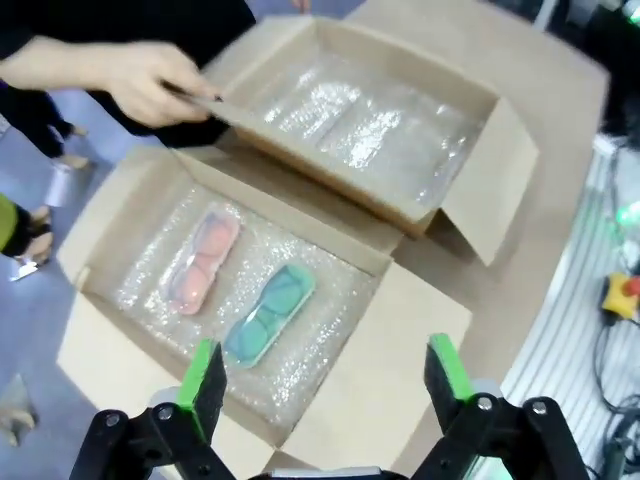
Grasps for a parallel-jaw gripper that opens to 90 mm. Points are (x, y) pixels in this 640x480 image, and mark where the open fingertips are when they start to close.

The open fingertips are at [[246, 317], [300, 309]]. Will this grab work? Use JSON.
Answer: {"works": false, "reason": "too_narrow"}

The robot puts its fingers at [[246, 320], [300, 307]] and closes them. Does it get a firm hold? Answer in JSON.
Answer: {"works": false, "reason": "too_narrow"}

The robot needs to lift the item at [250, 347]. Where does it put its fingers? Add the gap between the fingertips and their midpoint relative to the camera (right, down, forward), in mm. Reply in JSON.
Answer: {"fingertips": [[253, 298], [292, 332]], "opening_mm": 71, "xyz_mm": [-63, 94, 483]}

